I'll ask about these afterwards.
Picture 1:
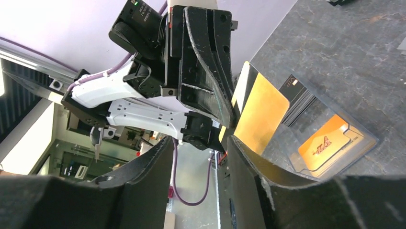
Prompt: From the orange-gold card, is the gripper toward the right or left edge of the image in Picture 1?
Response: left

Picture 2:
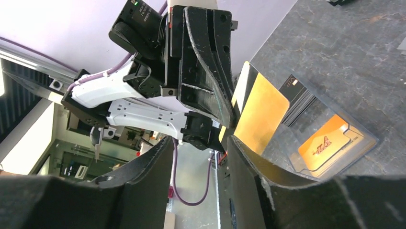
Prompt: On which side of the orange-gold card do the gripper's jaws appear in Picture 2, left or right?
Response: left

